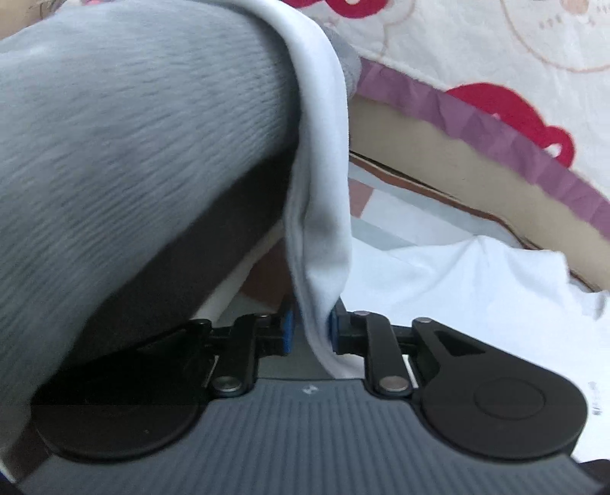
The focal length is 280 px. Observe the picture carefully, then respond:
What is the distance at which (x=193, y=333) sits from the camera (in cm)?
8.7

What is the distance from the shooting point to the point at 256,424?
0.158ft

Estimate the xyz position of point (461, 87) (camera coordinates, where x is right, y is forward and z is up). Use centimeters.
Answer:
(17.0, 25.0, 17.0)

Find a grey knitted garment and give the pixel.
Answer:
(134,133)

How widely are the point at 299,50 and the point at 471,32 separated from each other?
0.867ft

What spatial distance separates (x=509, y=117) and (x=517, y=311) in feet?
0.694

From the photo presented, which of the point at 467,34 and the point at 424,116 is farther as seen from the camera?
the point at 424,116

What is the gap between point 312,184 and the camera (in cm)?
10.3

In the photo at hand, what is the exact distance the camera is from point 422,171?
0.341 meters

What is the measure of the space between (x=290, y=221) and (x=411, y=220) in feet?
0.705

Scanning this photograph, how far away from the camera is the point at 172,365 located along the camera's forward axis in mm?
66

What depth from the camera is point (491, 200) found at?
315mm

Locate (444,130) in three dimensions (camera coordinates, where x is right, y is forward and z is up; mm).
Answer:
(161, 292, 131)

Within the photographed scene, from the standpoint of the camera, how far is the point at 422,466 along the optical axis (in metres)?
0.035

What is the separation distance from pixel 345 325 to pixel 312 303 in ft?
0.076

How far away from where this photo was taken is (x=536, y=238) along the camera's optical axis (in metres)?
0.306

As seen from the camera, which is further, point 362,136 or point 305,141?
point 362,136

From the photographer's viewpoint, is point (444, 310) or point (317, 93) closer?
point (317, 93)
